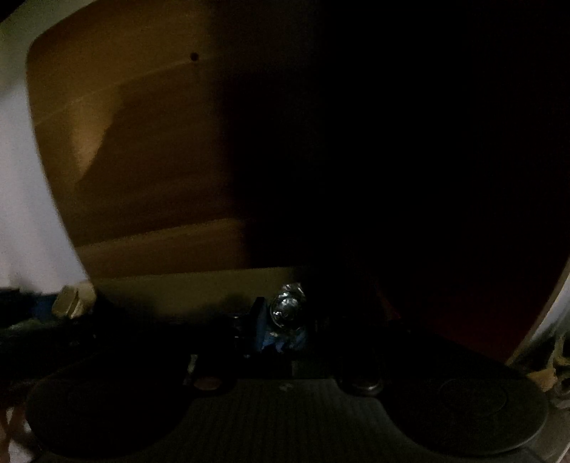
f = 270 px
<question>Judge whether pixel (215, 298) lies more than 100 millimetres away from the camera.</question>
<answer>Yep.</answer>
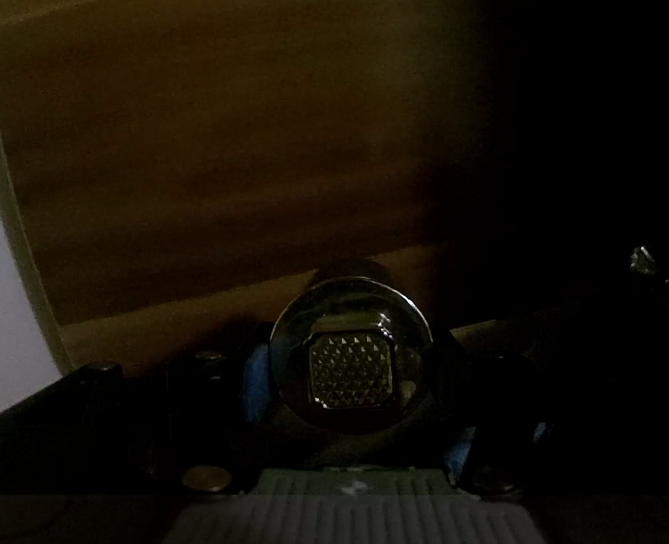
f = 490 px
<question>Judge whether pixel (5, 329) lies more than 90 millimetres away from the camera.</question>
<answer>Yep.</answer>
